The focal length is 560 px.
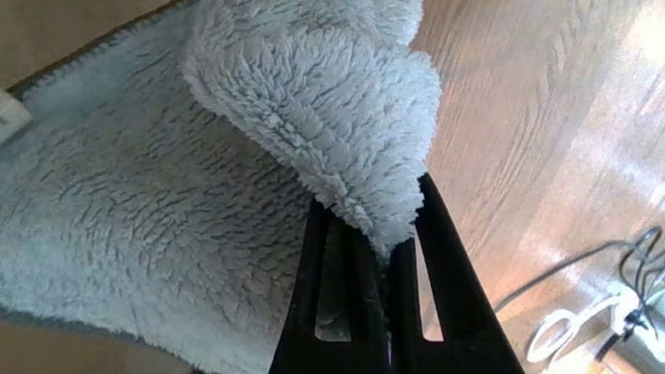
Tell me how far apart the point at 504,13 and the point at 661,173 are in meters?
0.57

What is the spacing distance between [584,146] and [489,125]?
7.77 inches

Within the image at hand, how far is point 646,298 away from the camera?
1.24 metres

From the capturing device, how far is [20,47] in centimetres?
23.5

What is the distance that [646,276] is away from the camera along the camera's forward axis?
44.78 inches

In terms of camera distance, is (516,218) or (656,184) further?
(656,184)

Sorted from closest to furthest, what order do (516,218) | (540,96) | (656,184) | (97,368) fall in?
(97,368) → (540,96) → (516,218) → (656,184)

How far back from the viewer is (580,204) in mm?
723

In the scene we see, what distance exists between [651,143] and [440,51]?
0.49 m

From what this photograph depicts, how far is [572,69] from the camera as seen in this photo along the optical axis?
51.4cm

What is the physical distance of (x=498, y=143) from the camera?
51.7 cm

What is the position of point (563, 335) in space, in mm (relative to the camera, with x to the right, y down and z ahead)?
(431, 277, 1032)

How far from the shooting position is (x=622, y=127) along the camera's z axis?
0.66 metres

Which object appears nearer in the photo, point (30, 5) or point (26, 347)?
point (30, 5)

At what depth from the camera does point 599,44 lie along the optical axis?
0.52 meters

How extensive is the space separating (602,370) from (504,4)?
4.107 ft

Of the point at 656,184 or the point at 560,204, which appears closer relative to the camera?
the point at 560,204

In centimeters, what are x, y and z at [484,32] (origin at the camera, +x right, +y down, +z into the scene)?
(11.2, -11.4, 41.3)

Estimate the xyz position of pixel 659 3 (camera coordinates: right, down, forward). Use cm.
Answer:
(31.2, -17.5, 53.3)

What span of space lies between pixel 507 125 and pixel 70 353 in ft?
1.31

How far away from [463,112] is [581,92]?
0.17 meters

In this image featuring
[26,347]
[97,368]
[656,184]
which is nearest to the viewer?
[26,347]

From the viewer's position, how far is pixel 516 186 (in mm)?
590
